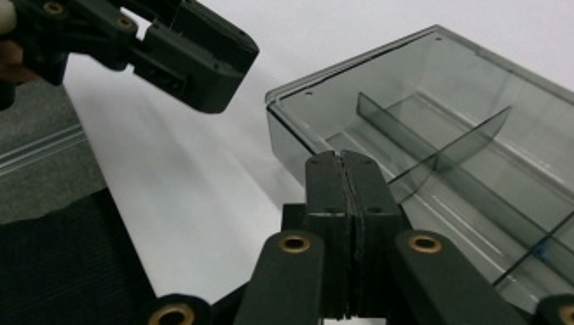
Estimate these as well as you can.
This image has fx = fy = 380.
foreground pick, the point at <194, 30> vs the box at <492, 158> - the point at <194, 30>
depth of the point at <321, 65> - 283 mm
the point at <506, 88> distance from viewpoint - 202 mm
viewer distance to the point at <156, 128> - 246 mm
closer to viewer the point at <363, 296> vs the point at <156, 269> - the point at <363, 296>
depth reading for the point at <124, 124> - 250 mm
